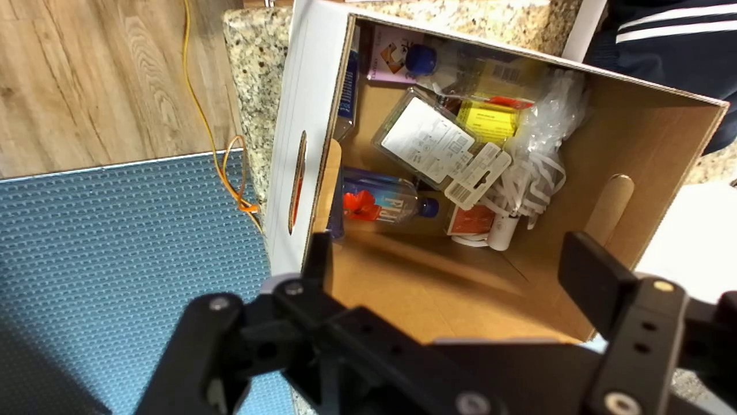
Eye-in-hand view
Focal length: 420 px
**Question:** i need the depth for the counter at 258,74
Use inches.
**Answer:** Its depth is about 20.2 inches.

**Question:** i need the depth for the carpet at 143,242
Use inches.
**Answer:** Its depth is about 59.8 inches.

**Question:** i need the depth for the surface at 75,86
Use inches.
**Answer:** Its depth is about 47.4 inches.

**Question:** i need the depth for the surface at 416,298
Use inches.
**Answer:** Its depth is about 21.3 inches.

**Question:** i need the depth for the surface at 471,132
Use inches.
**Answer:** Its depth is about 22.6 inches.

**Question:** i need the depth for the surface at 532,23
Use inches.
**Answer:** Its depth is about 23.0 inches.

